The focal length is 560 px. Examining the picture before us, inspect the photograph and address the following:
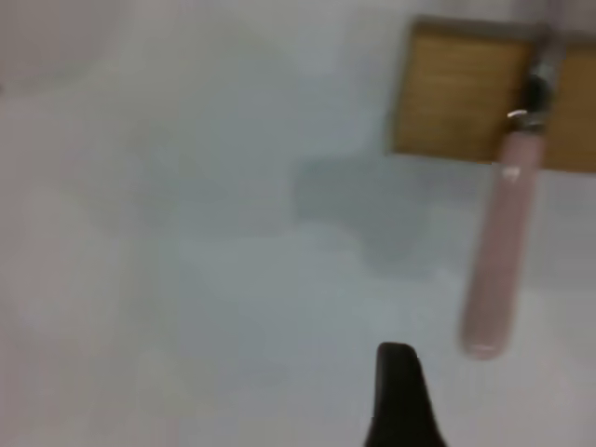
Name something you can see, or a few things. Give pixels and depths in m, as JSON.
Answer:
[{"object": "handle", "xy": [499, 262], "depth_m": 0.172}]

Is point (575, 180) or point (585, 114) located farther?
point (575, 180)

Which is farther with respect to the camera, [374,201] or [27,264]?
[27,264]

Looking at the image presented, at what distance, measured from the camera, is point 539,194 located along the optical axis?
20.6 centimetres

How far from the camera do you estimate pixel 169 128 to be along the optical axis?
0.720ft

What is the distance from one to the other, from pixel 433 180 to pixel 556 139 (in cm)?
4.9

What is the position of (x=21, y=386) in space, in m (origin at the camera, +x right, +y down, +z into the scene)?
(-0.133, 0.077, 0.280)

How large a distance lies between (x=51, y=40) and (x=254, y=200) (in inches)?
3.76

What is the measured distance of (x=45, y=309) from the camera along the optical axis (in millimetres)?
261

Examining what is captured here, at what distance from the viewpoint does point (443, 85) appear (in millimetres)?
174

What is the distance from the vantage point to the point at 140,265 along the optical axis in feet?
0.80

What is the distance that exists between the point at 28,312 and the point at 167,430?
0.282 ft

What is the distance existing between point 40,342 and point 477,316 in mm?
202

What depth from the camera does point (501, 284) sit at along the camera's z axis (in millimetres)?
167

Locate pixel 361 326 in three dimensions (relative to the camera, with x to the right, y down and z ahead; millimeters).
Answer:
(29, 41, 237)

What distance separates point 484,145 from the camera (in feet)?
0.57

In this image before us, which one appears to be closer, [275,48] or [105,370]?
[275,48]

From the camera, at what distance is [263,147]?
21.6cm
